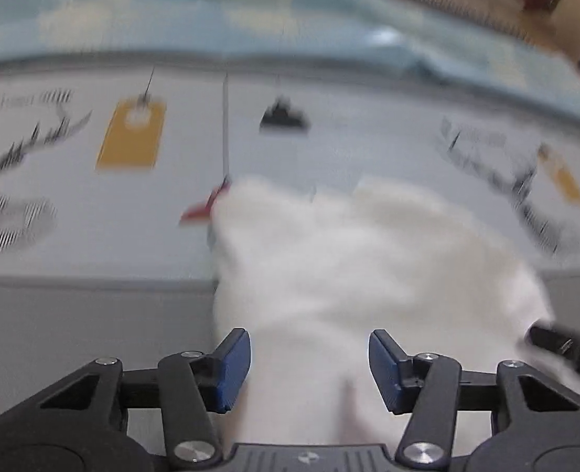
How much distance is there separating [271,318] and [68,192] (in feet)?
0.725

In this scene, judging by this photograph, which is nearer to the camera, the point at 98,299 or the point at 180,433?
the point at 180,433

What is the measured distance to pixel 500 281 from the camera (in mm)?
247

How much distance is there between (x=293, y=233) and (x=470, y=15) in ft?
4.378

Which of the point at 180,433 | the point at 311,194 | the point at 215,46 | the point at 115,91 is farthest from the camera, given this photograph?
the point at 215,46

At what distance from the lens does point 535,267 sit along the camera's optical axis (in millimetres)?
359

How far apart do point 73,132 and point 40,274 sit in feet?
0.580

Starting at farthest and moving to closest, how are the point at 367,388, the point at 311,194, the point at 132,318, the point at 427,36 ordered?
the point at 427,36
the point at 311,194
the point at 132,318
the point at 367,388

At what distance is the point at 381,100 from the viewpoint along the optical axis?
52.1 cm

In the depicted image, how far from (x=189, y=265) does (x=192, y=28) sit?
41.6 cm

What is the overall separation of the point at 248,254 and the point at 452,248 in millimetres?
141

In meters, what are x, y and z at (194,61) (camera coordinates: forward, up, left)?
(0.495, 0.239, 0.133)

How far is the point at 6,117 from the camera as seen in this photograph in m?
0.352

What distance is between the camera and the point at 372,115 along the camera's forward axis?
48.4 centimetres

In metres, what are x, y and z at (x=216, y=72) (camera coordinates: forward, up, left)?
(0.483, 0.215, 0.098)

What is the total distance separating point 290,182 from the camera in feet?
1.193

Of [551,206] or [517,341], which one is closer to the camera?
[517,341]

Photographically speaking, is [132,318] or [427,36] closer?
[132,318]

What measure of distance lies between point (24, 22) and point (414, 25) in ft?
2.377

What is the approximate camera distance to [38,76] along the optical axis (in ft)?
1.358

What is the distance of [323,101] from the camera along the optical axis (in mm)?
483

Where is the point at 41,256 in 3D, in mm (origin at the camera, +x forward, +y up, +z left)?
(257, -14, 191)

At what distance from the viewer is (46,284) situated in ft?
0.801
